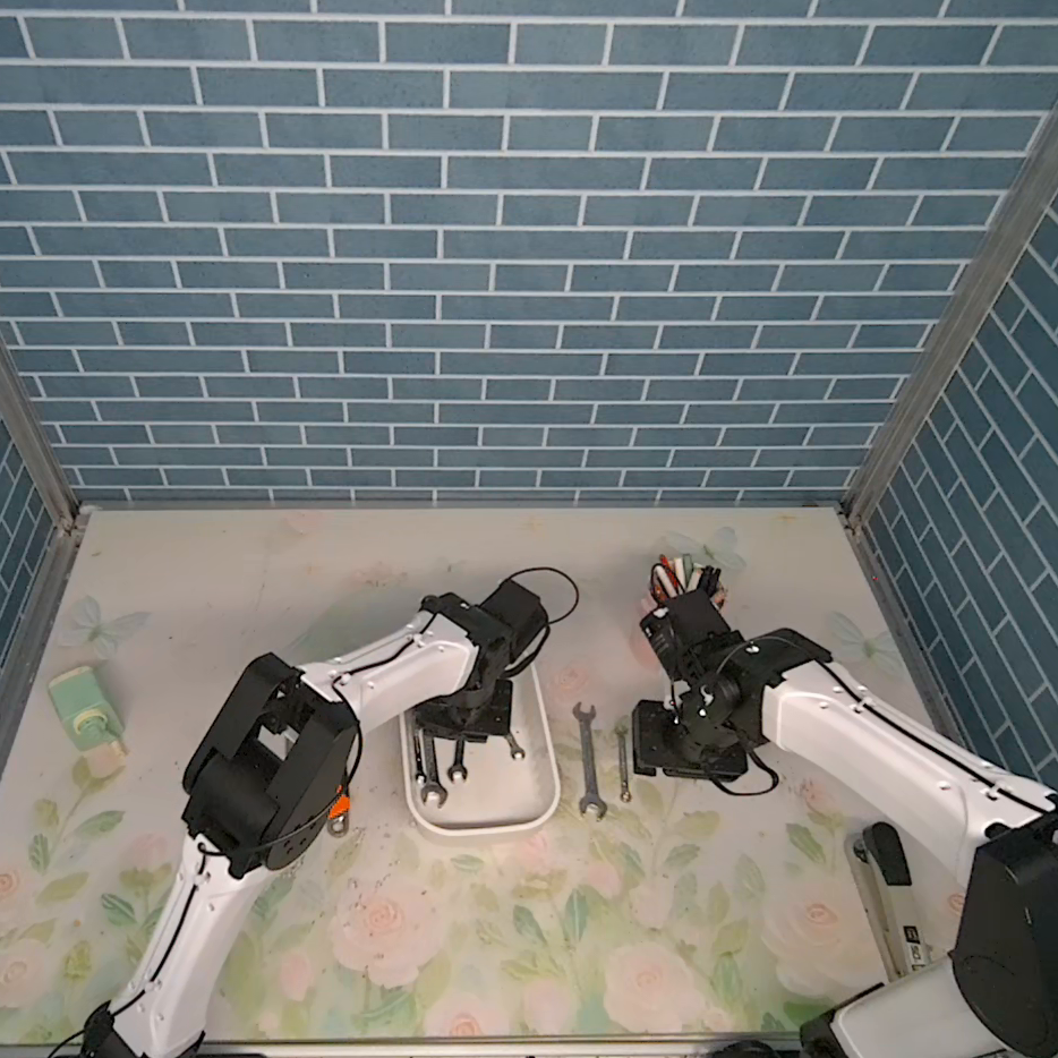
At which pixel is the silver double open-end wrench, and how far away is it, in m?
(590, 802), 0.936 m
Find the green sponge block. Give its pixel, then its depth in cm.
(85, 710), 93.0 cm
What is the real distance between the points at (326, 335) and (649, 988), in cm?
82.1
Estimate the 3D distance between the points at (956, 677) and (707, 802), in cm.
39.1
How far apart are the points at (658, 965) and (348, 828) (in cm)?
34.7
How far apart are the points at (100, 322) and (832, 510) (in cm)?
105.5
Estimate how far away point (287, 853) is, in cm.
58.4
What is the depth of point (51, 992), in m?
0.82
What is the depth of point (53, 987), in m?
0.82
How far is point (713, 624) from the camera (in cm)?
71.1
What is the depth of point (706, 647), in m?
0.70
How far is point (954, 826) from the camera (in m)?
0.48
